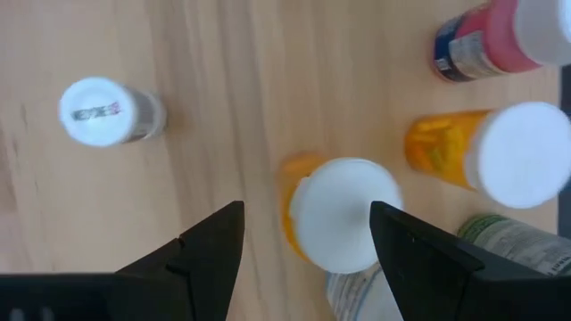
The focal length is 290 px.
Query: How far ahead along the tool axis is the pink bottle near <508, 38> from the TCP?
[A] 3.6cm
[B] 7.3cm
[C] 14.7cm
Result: [A]
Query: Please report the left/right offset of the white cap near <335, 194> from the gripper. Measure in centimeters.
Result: Right: 0.9cm.
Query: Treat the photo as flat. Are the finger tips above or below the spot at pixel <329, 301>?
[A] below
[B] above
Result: [B]
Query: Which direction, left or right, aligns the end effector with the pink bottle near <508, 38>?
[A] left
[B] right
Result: [B]
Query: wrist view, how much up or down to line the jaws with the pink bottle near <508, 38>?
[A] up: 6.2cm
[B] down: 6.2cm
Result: [A]
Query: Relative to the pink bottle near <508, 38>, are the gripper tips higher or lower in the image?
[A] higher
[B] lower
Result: [B]
